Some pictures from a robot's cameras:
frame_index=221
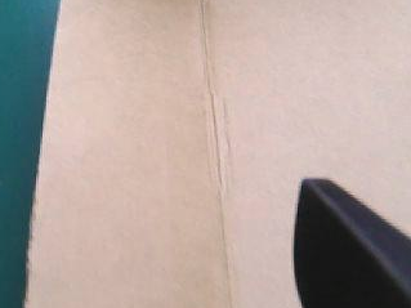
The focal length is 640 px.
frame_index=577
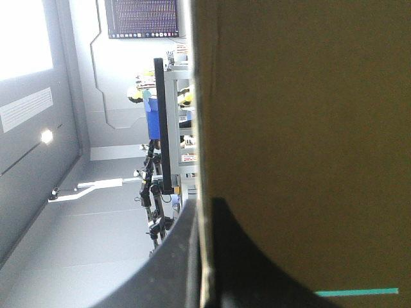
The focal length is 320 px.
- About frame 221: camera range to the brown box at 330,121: 36.5 cm
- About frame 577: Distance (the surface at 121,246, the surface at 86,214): 67.2 cm
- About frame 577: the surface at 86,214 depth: 350.3 cm
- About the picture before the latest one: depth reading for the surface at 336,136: 36.0 cm
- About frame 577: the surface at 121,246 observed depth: 309.0 cm
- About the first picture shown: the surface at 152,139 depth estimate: 33.2 cm
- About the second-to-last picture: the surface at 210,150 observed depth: 34.9 cm
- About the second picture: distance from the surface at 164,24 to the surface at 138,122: 139.8 cm
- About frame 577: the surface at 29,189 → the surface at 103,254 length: 108.7 cm
